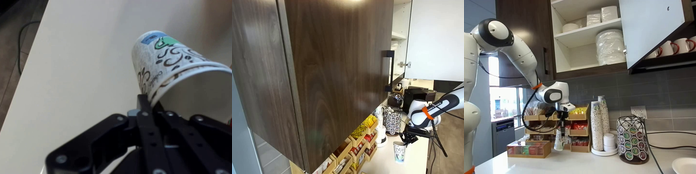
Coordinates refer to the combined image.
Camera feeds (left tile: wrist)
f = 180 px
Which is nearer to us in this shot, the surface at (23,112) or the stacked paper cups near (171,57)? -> stacked paper cups near (171,57)
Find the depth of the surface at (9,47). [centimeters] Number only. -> 111.3
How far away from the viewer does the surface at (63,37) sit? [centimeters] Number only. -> 33.6
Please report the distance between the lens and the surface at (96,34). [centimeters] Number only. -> 34.6
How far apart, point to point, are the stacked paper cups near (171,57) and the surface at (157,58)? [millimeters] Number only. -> 14
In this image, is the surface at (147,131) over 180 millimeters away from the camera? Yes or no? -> no
